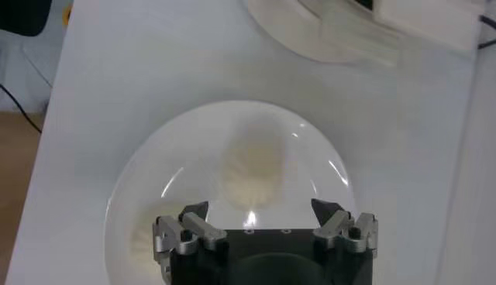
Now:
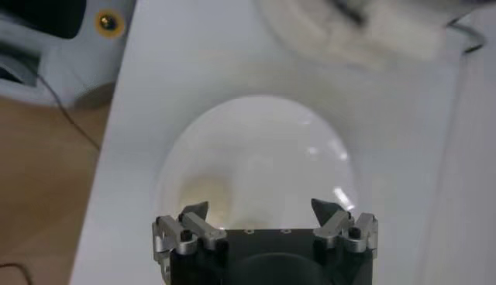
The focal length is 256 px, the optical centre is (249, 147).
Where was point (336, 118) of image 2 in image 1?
[332, 126]
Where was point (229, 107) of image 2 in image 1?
[197, 114]
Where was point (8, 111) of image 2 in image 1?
out of view
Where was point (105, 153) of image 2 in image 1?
[36, 176]
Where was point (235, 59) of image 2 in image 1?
[206, 54]
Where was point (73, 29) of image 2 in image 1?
[36, 25]
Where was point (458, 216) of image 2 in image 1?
[474, 237]
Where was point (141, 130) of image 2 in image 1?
[85, 145]
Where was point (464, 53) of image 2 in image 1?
[478, 49]
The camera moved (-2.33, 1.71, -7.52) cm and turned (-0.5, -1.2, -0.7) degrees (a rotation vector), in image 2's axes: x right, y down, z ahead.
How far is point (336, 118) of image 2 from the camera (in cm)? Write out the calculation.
Match in image 1: (332, 126)
Lens distortion: small
Without the rotation = (332, 126) rotated by (0.5, 1.2, 0.7) degrees = (338, 125)
Shift in y = 125 - 118 = 7 px, too small to triangulate
Depth ≈ 43.1 cm
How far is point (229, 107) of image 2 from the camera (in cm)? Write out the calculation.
Match in image 1: (197, 114)
Lens distortion: small
Without the rotation = (197, 114) rotated by (0.5, 1.2, 0.7) degrees = (203, 111)
Shift in x = 203 - 229 = -26 px
Pixels from centre = 203 - 249 = -46 px
Depth = (focal length * move right - pixels from centre * move ahead) / shift = (256 * (-2.33) - (-46) * (-7.52)) / (-26) = (-596.48 - 345.92) / (-26) = -942.4 / (-26) = 36.2 cm
